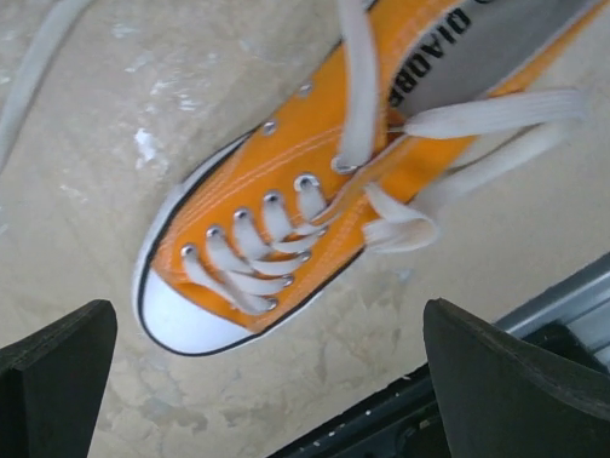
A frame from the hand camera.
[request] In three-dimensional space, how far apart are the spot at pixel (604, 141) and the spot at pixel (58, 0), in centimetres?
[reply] 24.7 cm
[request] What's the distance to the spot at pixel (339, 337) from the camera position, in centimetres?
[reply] 31.2 cm
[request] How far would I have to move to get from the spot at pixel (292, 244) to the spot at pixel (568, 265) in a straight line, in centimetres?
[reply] 16.0 cm
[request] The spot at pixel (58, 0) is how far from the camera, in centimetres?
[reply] 21.8 cm
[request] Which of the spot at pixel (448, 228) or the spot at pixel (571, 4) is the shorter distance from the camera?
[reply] The spot at pixel (571, 4)
